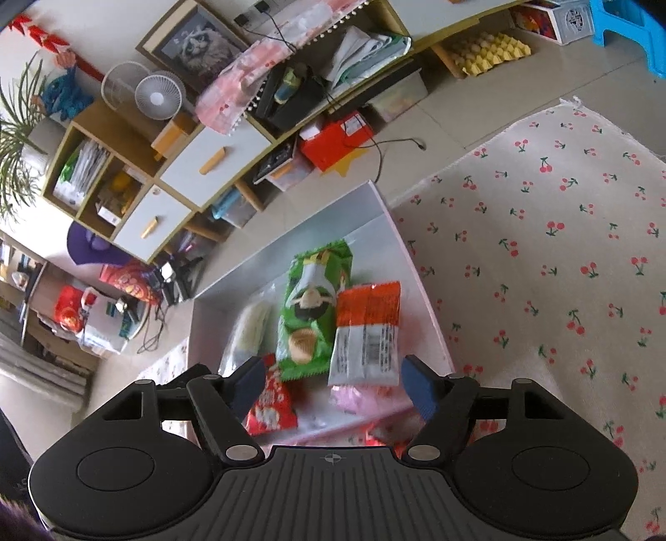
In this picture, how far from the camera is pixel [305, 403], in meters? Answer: ~0.245 m
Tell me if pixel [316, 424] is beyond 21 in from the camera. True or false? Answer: false
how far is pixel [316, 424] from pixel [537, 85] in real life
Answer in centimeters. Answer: ~101.2 cm
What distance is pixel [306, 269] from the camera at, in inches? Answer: ~10.0 in
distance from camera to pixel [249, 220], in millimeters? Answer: ~1159 mm
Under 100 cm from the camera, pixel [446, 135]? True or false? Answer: true
